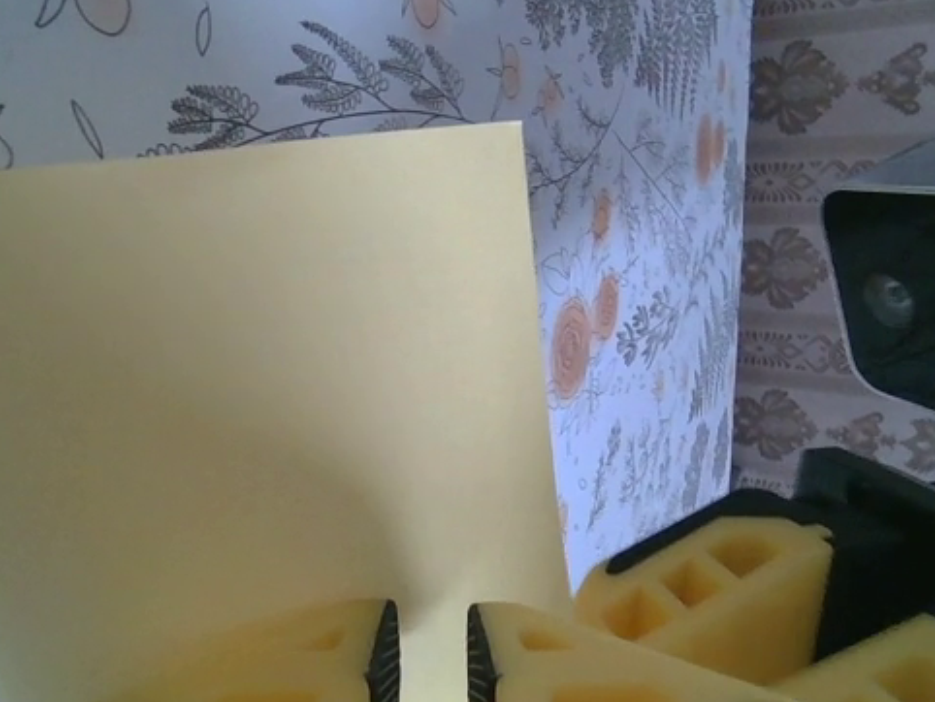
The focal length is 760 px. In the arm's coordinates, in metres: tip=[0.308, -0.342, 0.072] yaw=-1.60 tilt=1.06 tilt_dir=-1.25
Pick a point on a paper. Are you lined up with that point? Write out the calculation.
Paper: pixel (212, 390)
Spot straight below the gripper: (414, 628)
Error right in the picture ≈ -0.020 m
Error up in the picture ≈ 0.032 m
Picture right, in the arm's axes = (cos(yaw), sin(yaw)) = (cos(-1.60), sin(-1.60)) = (-0.029, -1.000)
Picture up, in the arm's axes = (-sin(yaw), cos(yaw)) = (1.000, -0.029)
Move = error right × picture right + error up × picture up = -0.020 × (-0.029, -1.000) + 0.032 × (1.000, -0.029) = (0.033, 0.019) m
New position = tip + move = (0.308, -0.342) + (0.033, 0.019) = (0.341, -0.323) m
Length of the move = √(0.033² + 0.019²) = 0.038 m
Lined up (within 0.02 m)? 0.038 ≥ 0.02, so no
